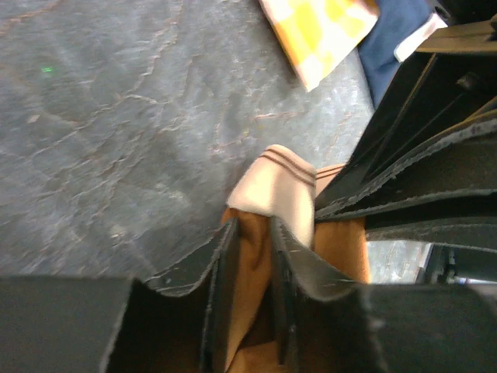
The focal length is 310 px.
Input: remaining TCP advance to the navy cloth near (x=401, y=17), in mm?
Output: ~191 mm
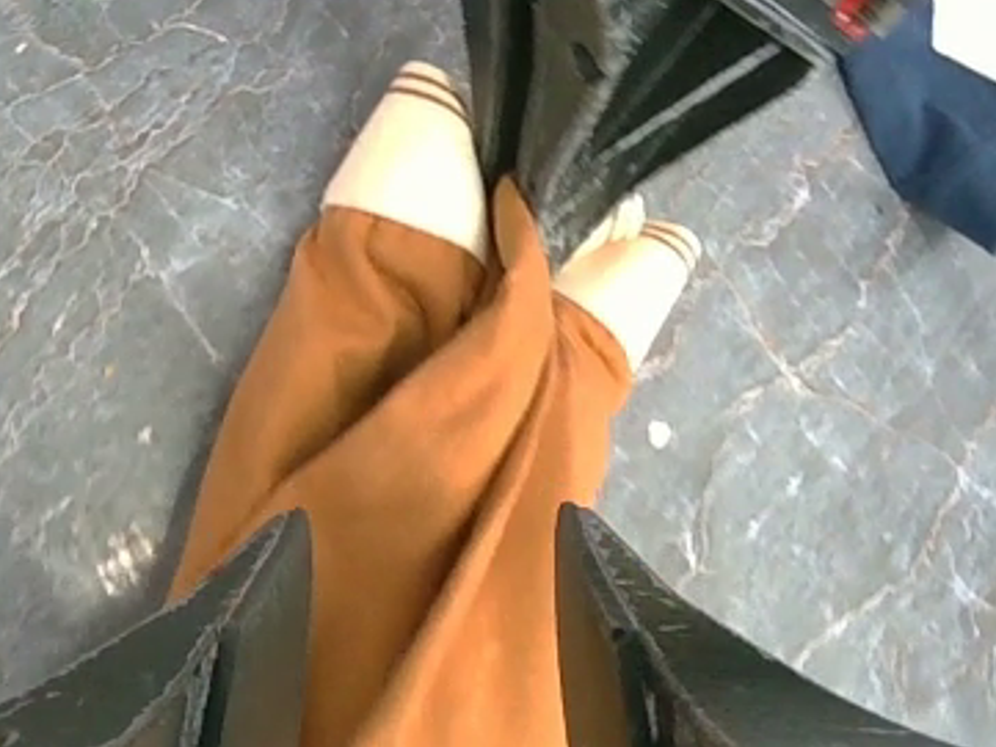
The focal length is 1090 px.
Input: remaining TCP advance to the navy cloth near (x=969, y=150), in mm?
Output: ~208 mm
